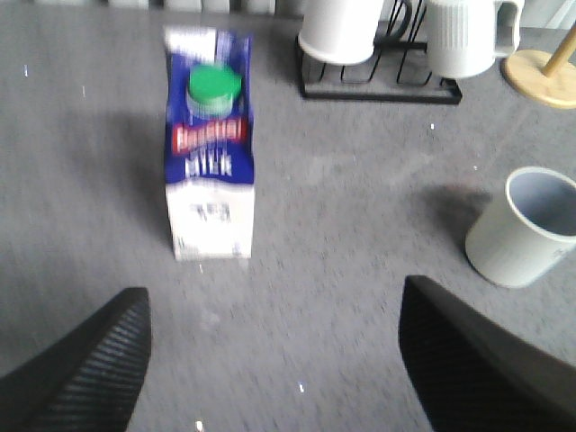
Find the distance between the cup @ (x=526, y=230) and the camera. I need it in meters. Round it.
Around 0.39 m.
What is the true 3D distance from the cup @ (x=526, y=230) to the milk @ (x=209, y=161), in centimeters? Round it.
Around 28 cm.
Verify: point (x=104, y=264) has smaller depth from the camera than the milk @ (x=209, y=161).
No.
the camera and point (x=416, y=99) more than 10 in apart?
Yes.
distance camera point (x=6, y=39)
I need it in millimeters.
Around 604 mm.
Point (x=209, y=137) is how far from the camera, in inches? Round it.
Around 13 in.
